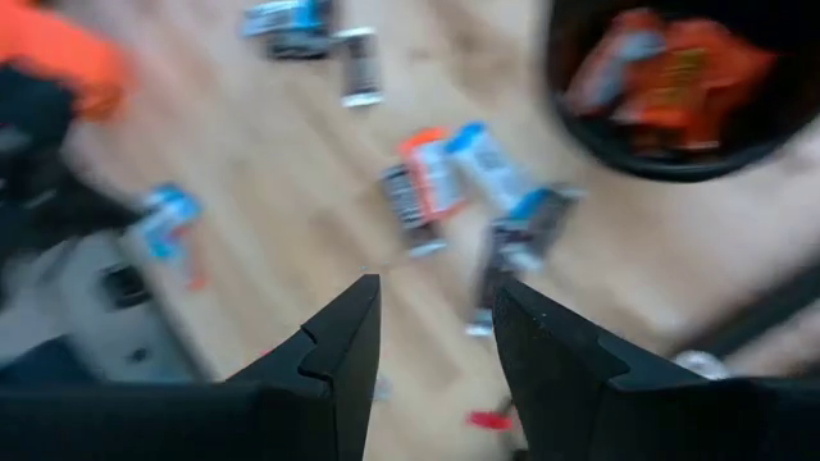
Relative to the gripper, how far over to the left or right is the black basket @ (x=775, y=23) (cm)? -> 21.7 cm right to line up with the black basket @ (x=775, y=23).
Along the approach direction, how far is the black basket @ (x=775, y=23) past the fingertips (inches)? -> 7.4 in from the fingertips.
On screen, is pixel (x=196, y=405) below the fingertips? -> Yes.
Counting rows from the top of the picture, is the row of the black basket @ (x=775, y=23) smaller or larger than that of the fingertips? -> The row number is smaller for the black basket @ (x=775, y=23).
